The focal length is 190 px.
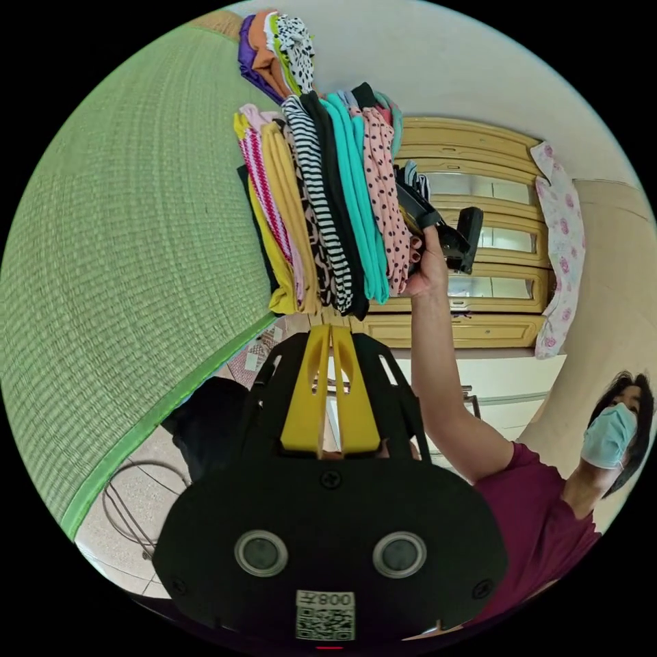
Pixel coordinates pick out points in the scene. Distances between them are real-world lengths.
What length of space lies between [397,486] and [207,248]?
0.346 meters

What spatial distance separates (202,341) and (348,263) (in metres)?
0.260

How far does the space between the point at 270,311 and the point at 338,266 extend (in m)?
0.184

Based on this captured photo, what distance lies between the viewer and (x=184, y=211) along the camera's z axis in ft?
0.651

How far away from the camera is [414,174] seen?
0.791 m

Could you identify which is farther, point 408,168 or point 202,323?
point 408,168

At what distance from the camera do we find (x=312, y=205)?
277 millimetres

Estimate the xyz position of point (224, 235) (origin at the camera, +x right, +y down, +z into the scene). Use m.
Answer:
(-0.185, -0.172, 0.281)

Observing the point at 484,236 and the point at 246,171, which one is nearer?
the point at 246,171

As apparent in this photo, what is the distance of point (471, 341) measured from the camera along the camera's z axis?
5.505 ft

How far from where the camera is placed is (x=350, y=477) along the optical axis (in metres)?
0.047

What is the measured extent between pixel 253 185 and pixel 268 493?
0.425 meters

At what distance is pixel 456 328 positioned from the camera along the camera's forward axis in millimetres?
1645

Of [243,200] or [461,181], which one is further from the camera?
[461,181]

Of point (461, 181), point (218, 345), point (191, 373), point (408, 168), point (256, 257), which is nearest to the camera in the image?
point (191, 373)

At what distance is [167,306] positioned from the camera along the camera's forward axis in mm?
191

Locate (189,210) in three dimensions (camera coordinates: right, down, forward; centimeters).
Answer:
(-21.3, -18.5, 20.6)

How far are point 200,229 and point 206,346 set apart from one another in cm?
18.1

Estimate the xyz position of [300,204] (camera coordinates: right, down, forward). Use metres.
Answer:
(-0.052, -0.223, 0.289)

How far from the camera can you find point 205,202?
23.2cm

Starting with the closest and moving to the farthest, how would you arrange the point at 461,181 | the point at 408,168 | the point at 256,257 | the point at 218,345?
1. the point at 218,345
2. the point at 256,257
3. the point at 408,168
4. the point at 461,181

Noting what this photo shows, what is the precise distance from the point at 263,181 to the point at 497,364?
234.7cm

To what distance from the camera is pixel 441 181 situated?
1117 mm
